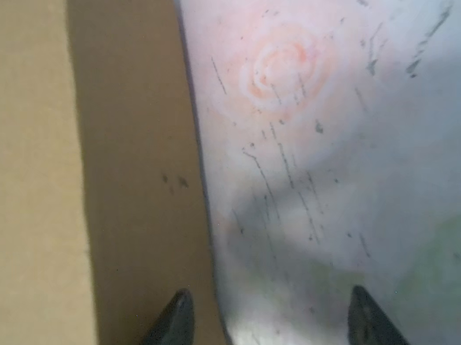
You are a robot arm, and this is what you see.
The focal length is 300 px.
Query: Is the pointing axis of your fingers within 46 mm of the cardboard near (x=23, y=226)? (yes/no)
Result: no
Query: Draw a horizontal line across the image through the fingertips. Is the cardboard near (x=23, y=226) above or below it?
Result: above
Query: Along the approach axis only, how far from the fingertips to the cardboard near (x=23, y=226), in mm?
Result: 8 mm
